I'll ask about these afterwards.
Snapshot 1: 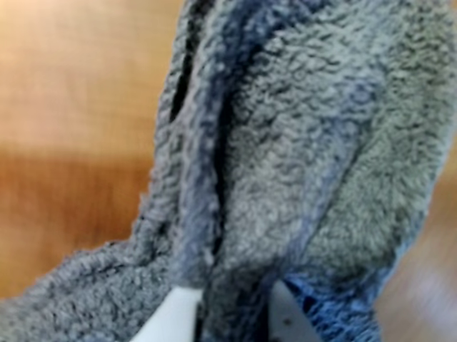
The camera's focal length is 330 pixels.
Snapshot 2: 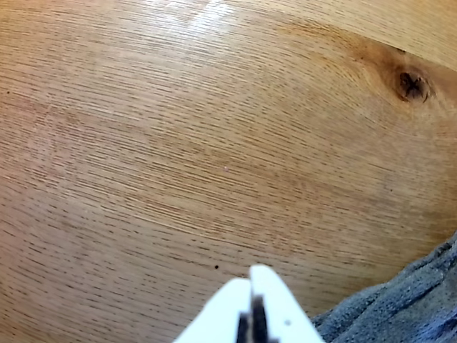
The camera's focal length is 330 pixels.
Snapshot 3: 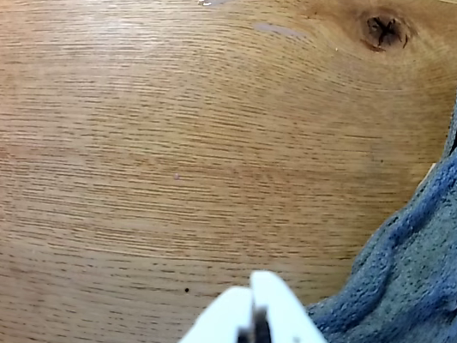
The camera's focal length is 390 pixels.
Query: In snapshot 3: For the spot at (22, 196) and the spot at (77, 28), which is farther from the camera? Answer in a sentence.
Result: The spot at (77, 28) is more distant.
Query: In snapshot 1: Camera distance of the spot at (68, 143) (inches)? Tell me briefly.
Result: Somewhere near 4.3 in.
